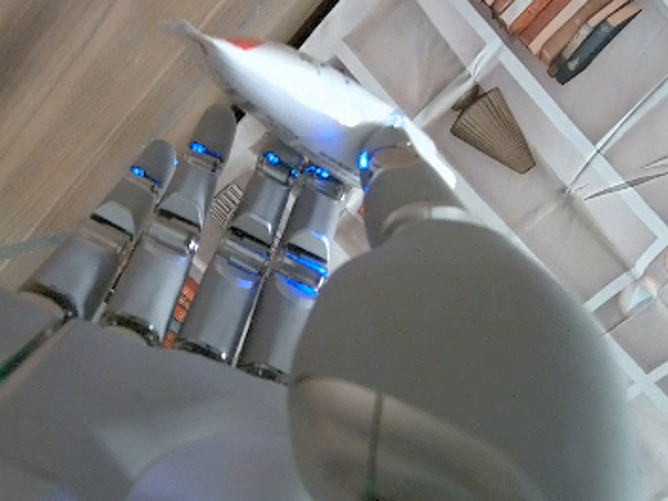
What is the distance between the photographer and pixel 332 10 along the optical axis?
22.56 inches

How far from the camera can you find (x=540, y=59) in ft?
2.07

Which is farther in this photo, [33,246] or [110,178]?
[110,178]

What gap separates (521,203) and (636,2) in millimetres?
266

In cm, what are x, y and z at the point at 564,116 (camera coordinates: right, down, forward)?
(30.6, -17.1, 64.7)

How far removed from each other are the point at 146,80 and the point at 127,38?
6.2cm

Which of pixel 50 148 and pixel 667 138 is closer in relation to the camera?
pixel 50 148

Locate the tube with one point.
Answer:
[292, 84]

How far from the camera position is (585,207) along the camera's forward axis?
2.190 ft

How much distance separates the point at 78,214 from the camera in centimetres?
35.8

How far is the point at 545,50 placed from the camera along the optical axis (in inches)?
24.77

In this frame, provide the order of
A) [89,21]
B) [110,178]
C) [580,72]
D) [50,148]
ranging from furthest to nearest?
[580,72] → [110,178] → [50,148] → [89,21]

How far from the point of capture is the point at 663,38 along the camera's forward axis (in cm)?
64.2

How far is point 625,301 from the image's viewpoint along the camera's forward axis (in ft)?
2.30

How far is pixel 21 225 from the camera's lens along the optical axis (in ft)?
0.90

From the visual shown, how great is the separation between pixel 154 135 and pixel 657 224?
0.69m

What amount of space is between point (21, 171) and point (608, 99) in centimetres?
71.3

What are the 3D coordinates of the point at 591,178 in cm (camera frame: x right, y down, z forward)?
(34.7, -9.3, 66.4)
